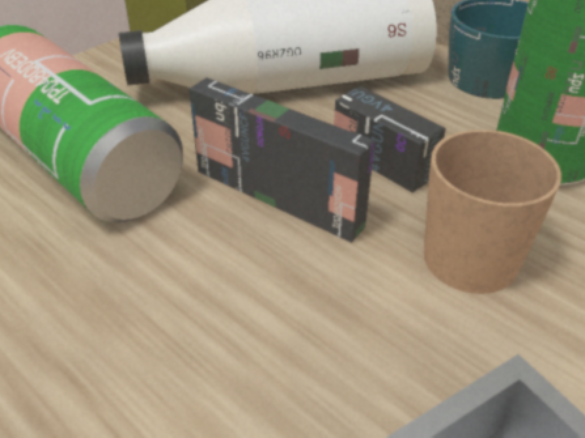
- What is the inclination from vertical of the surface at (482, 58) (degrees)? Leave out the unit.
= 6
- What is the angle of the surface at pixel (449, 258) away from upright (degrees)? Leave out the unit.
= 5
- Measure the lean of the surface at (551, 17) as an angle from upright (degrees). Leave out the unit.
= 0
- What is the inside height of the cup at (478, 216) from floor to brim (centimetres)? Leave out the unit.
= 4.5
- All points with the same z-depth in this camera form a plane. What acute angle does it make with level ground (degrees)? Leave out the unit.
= 48
